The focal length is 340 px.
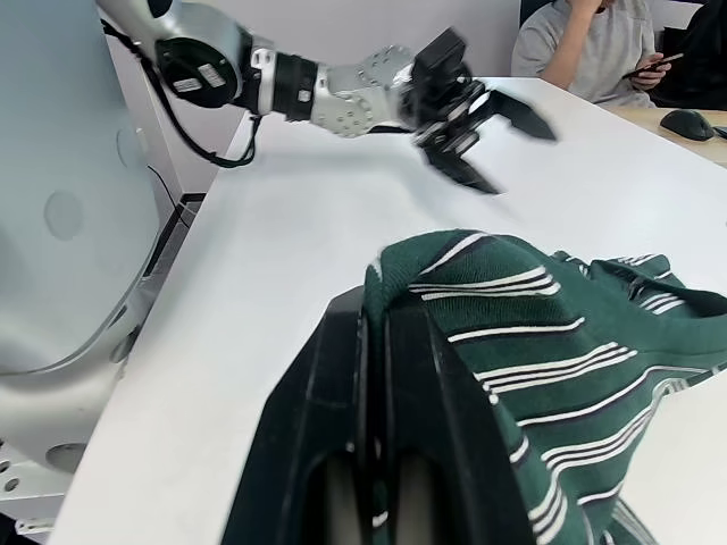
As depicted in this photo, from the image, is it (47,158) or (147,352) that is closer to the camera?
(47,158)

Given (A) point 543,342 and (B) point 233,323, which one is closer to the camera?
(A) point 543,342

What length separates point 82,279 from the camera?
174 mm

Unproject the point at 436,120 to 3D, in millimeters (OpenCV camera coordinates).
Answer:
(66, -158, 320)

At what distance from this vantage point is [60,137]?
0.159 m

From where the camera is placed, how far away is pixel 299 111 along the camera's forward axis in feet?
1.224

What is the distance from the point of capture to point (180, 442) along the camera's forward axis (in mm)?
189

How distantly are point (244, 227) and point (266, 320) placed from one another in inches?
5.45

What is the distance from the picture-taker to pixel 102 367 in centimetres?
22.1

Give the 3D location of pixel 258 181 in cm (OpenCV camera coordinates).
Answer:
(-13.7, -14.0, 44.1)

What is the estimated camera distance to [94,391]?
215 mm

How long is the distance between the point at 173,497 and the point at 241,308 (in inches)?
5.21

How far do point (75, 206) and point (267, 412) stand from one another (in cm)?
17.7

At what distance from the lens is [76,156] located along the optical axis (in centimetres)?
17.0

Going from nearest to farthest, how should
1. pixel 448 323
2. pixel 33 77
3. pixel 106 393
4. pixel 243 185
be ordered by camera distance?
pixel 448 323 → pixel 33 77 → pixel 106 393 → pixel 243 185

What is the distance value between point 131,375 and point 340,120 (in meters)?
0.313

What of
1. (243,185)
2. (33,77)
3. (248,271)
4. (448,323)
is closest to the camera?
(448,323)

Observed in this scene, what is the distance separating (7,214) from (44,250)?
2.3cm

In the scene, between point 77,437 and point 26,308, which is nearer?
point 26,308

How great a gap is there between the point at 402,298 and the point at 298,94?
13.92 inches

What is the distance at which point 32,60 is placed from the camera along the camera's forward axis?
0.139 meters

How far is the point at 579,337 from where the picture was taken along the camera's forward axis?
11.1 cm

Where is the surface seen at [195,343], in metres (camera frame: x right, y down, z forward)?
(-0.118, 0.037, 0.241)
